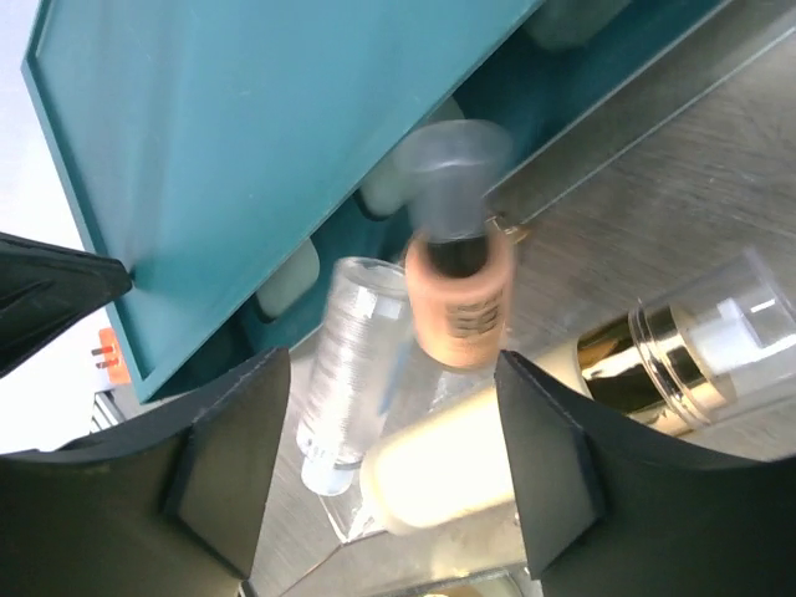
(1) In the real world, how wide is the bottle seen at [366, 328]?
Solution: I'd say 3.9 centimeters.
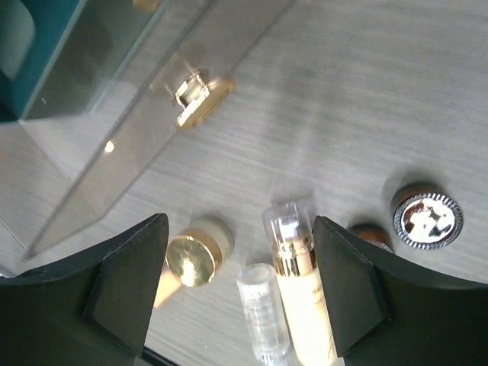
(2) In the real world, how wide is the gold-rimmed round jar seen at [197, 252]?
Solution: I'd say 6.9 centimeters.
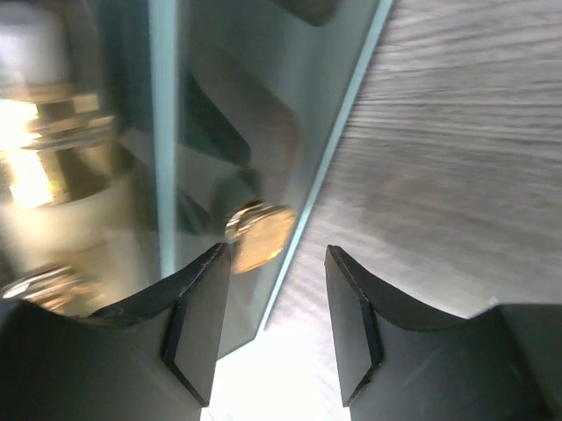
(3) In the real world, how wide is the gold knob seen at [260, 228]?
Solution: I'd say 2.9 centimeters.
